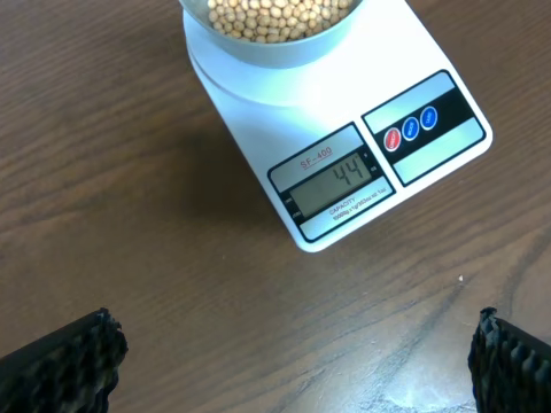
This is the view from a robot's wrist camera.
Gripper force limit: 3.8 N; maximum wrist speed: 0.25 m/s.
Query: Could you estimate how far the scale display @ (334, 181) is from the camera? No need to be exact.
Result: 0.24 meters.
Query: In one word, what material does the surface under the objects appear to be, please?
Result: Wood
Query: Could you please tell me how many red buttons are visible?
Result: One red button
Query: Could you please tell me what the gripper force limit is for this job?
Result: 3.8 N
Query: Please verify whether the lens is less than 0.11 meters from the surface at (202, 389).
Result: No.
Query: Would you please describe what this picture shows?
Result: A white digital kitchen scale holding a bowl of small, round, beige beans sits on a brown wooden surface, with two black gripper fingers at the lower edges of the view.
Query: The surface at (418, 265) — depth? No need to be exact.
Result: 0.24 meters.
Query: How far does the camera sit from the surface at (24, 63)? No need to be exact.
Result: 0.30 meters.
